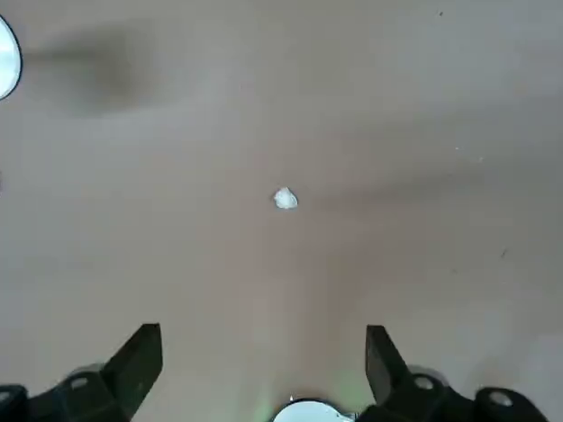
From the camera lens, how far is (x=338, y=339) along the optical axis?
638 mm

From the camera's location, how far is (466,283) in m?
0.604

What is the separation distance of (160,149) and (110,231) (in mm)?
168

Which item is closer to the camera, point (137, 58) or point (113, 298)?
point (137, 58)

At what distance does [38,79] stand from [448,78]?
0.604 m

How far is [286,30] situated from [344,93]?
0.120 meters

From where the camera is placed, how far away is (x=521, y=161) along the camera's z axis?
543mm

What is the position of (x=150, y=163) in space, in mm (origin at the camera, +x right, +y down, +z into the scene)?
(-205, -75, 551)

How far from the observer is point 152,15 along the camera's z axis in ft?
1.615

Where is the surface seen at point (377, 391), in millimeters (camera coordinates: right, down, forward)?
(34, 64, 120)

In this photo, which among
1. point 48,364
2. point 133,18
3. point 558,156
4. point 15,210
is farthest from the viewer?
point 48,364

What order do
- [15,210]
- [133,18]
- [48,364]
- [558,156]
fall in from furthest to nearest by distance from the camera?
[48,364] > [15,210] > [558,156] > [133,18]

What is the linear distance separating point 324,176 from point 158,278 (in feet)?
1.097

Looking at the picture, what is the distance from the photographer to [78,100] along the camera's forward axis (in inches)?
20.71

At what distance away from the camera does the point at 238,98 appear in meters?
0.522

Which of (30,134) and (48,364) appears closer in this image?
(30,134)

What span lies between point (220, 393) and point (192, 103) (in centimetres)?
54.4

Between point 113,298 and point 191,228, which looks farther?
point 113,298

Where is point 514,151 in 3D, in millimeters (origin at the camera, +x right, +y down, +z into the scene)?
(364, -93, 539)

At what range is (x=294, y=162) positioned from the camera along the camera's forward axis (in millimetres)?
547

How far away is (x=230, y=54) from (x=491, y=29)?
1.219 feet

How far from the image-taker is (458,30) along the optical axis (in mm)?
492

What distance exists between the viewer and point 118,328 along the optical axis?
2.094ft
